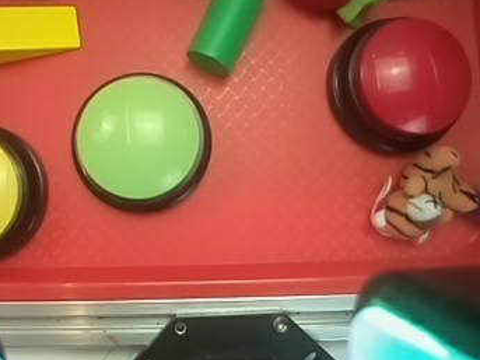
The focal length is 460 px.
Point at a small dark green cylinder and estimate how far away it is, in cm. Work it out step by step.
Pixel: (230, 20)
Edge pixels: (209, 10), (251, 31)
Span in pixels = sqrt((251 - 209)^2 + (31 - 10)^2) = 47 px
True span: about 2.9 cm
Depth = focal length * true span / span in pixels = 460 * 2.9 / 47 = 28.4 cm
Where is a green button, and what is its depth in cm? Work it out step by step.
Pixel: (142, 136)
Edge pixels: (73, 142), (209, 142)
Span in pixels = 209 - 73 = 136 px
True span: about 8.0 cm
Depth = focal length * true span / span in pixels = 460 * 8.0 / 136 = 27.1 cm
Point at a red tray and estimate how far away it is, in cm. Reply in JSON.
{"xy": [280, 210], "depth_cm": 29.7}
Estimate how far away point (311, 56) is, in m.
0.304
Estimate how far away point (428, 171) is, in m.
0.268
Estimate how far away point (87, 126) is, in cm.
26.9
